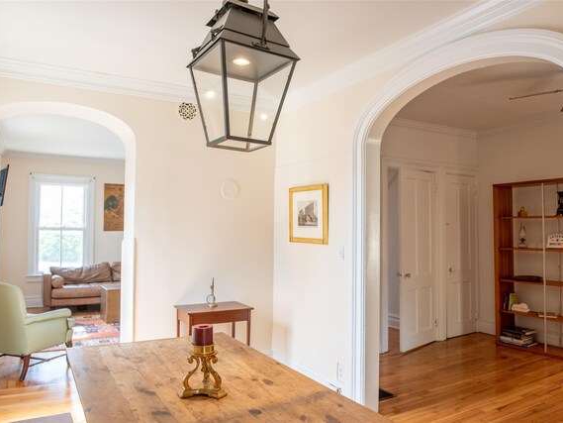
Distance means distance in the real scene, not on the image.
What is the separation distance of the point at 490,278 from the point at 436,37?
4216 millimetres

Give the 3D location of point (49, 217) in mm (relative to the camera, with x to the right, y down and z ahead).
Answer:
(-4185, 107, 8136)

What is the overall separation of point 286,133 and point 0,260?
598 cm

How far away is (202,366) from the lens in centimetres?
165

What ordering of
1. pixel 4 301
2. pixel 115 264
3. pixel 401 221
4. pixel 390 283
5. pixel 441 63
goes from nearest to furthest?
pixel 441 63 < pixel 4 301 < pixel 401 221 < pixel 390 283 < pixel 115 264

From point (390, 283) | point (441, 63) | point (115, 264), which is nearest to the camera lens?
point (441, 63)

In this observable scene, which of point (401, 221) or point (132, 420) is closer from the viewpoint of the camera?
point (132, 420)

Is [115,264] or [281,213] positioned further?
[115,264]

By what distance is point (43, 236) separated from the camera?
26.4 feet

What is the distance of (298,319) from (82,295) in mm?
4681

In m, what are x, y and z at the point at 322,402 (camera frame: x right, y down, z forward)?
(0.14, 0.68, 1.59)

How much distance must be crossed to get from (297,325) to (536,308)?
10.8ft

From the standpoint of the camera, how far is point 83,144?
7.02m

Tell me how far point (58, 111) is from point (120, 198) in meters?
4.90

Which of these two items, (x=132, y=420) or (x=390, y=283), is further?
(x=390, y=283)

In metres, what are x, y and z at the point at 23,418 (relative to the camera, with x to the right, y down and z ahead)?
(-1.89, 1.52, 3.30)

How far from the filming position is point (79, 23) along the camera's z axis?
2.95 metres

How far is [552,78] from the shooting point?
4034 mm

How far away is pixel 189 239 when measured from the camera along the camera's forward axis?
14.2 feet

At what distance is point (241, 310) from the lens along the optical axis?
4140mm

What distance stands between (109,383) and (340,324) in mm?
2296

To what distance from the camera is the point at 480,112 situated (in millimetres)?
5174

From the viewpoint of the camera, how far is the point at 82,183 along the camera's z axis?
8.36m
